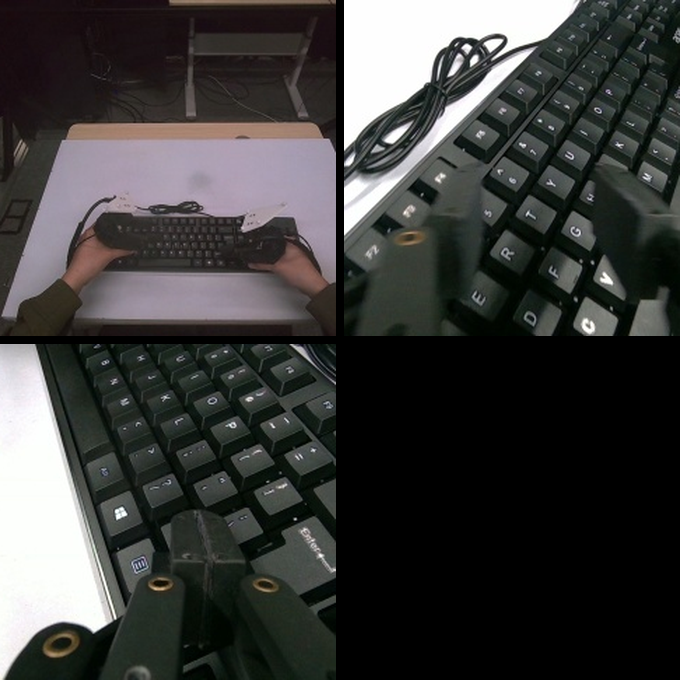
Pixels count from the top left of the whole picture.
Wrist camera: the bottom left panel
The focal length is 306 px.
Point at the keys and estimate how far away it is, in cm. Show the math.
Pixel: (218, 428)
Edge pixels: (212, 446), (247, 428)
Span in the image = √((247 − 212)² + (446 − 428)²) = 39 px
Actual span ≈ 1.7 cm
Distance from the camera = focal length × actual span / span in the image = 306 × 1.7 / 39 = 13.3 cm
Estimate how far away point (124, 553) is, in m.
0.12
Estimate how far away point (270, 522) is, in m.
0.11
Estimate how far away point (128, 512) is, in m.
0.12
